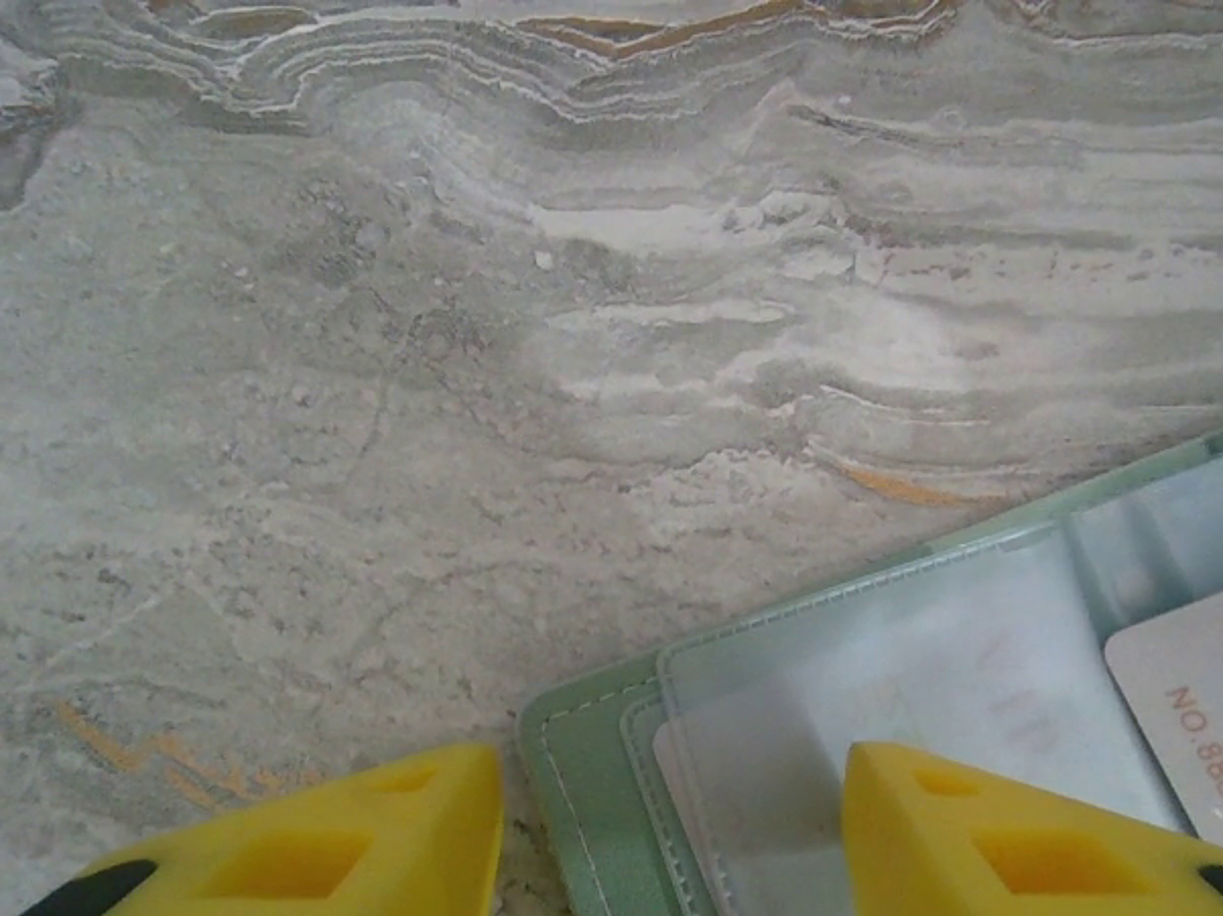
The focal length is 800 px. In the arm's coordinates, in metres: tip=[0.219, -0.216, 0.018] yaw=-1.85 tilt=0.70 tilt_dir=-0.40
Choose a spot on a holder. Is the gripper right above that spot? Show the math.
Holder: at (600, 795)
Where the gripper would land: (669, 786)
Error right in the image ≈ -0.008 m
Error up in the image ≈ 0.000 m
Image right, in the arm's axes = (cos(yaw), sin(yaw)) = (cos(-1.85), sin(-1.85)) = (-0.276, -0.961)
Image up, in the arm's axes = (-sin(yaw), cos(yaw)) = (0.961, -0.276)
Move = error right * image right + error up * image up = -0.008 * (-0.276, -0.961) + 0.000 * (0.961, -0.276) = (0.002, 0.008) m
Goal = tip + move = (0.219, -0.216) + (0.002, 0.008) = (0.221, -0.208) m
Distance to move = sqrt(0.002^2 + 0.008^2) = 0.008 m
Lined up (within 0.02 m)? 0.008 < 0.02, so yes
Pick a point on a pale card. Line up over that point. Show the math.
Pale card: at (1219, 711)
Where the gripper would land: (669, 786)
Error right in the image ≈ 0.068 m
Error up in the image ≈ 0.008 m
Image right, in the arm's axes = (cos(yaw), sin(yaw)) = (cos(-1.85), sin(-1.85)) = (-0.276, -0.961)
Image up, in the arm's axes = (-sin(yaw), cos(yaw)) = (0.961, -0.276)
Move = error right * image right + error up * image up = 0.068 * (-0.276, -0.961) + 0.008 * (0.961, -0.276) = (-0.011, -0.068) m
Goal = tip + move = (0.219, -0.216) + (-0.011, -0.068) = (0.208, -0.284) m
Distance to move = sqrt((-0.011)^2 + (-0.068)^2) = 0.069 m
Already lined up (within 0.02 m)? 0.069 >= 0.02, so no
